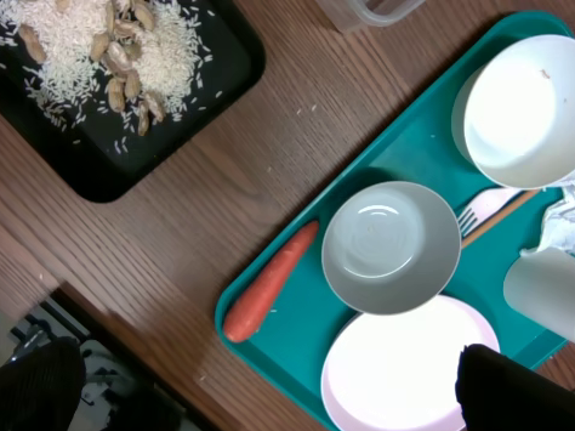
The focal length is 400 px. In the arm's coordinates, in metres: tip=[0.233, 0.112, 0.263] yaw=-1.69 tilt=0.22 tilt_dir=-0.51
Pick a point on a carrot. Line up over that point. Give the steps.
Carrot: pixel (244, 317)
Where the gripper would land: (245, 181)
Gap right in the image ≈ -0.003 m
Gap up in the image ≈ -0.119 m
Image right, in the arm's axes = (cos(yaw), sin(yaw)) = (cos(-1.69), sin(-1.69)) = (-0.119, -0.993)
Image up, in the arm's axes = (-sin(yaw), cos(yaw)) = (0.993, -0.119)
Move = gap right · image right + gap up · image up = -0.003 · (-0.119, -0.993) + (-0.119) · (0.993, -0.119) = (-0.118, 0.017) m
New position = tip + move = (0.233, 0.112) + (-0.118, 0.017) = (0.115, 0.129) m
Distance to move = √((-0.118)² + 0.017²) = 0.119 m
Lined up before moving (within 0.02 m)? 0.119 ≥ 0.02, so no
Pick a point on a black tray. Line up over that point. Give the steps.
Black tray: pixel (102, 171)
Where the gripper would land: (245, 181)
Gap right in the image ≈ -0.126 m
Gap up in the image ≈ 0.010 m
Image right, in the arm's axes = (cos(yaw), sin(yaw)) = (cos(-1.69), sin(-1.69)) = (-0.119, -0.993)
Image up, in the arm's axes = (-sin(yaw), cos(yaw)) = (0.993, -0.119)
Move = gap right · image right + gap up · image up = -0.126 · (-0.119, -0.993) + 0.010 · (0.993, -0.119) = (0.025, 0.124) m
New position = tip + move = (0.233, 0.112) + (0.025, 0.124) = (0.258, 0.236) m
Distance to move = √(0.025² + 0.124²) = 0.126 m
Lined up before moving (within 0.02 m)? 0.126 ≥ 0.02, so no
